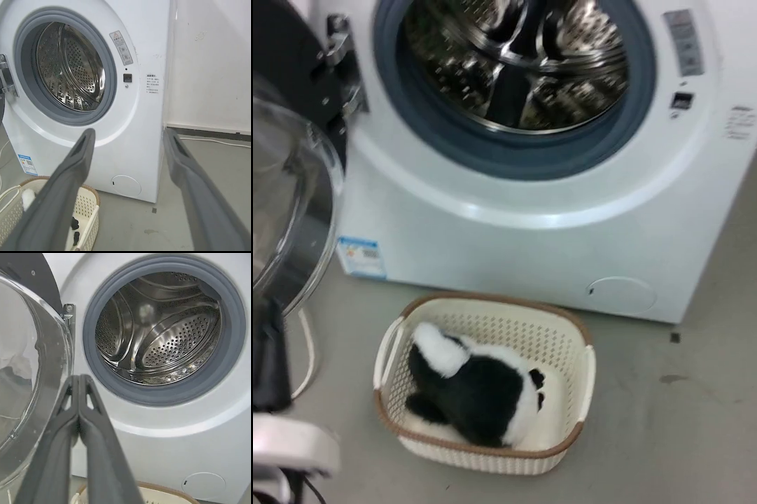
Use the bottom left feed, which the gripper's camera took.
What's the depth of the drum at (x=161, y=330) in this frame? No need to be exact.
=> 85 cm or so.
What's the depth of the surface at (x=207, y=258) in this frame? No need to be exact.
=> 42 cm or so.
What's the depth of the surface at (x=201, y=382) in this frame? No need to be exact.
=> 54 cm or so.
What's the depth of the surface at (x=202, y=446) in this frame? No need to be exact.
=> 59 cm or so.
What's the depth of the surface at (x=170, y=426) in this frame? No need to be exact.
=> 58 cm or so.
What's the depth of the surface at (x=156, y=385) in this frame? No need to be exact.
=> 57 cm or so.
